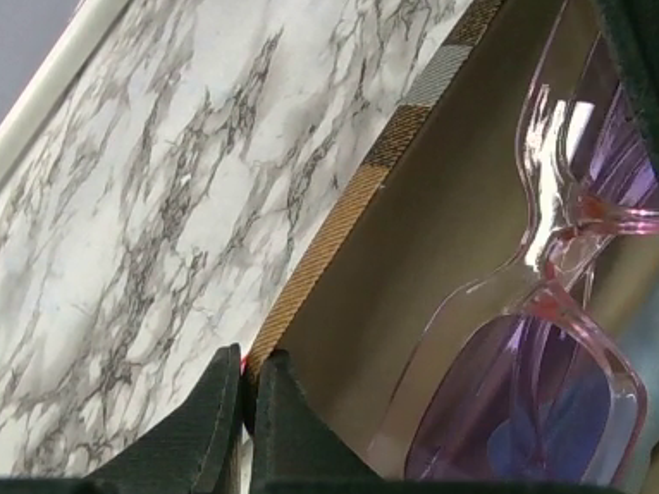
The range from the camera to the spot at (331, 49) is 31.6 centimeters.
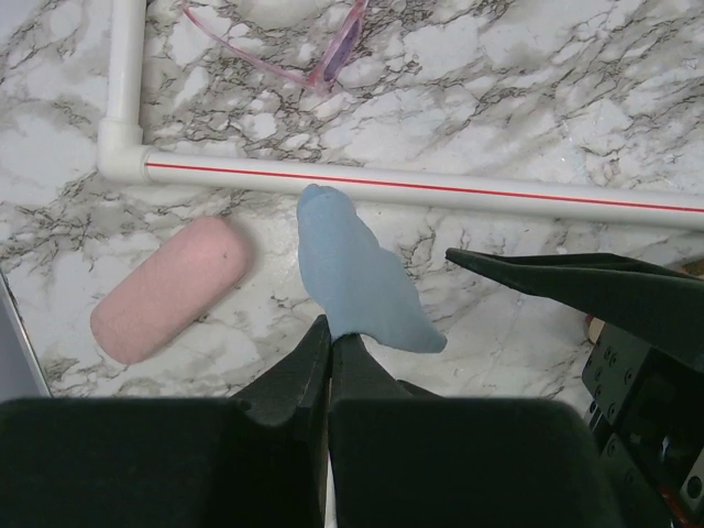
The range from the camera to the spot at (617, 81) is 31.9 centimeters.
